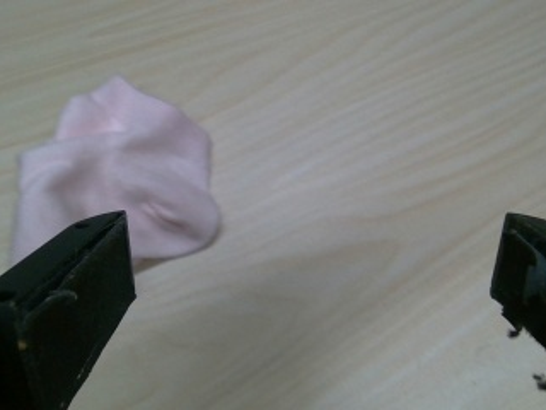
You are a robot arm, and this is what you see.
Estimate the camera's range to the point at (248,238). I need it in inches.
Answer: The depth is 7 in.
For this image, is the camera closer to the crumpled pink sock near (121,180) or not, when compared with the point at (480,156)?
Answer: Yep
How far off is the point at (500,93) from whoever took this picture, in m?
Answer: 0.22 m from the camera.
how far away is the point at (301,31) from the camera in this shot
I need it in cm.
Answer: It's about 23 cm away.
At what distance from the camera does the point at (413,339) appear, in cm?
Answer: Its depth is about 17 cm.
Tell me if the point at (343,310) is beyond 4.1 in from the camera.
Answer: Yep
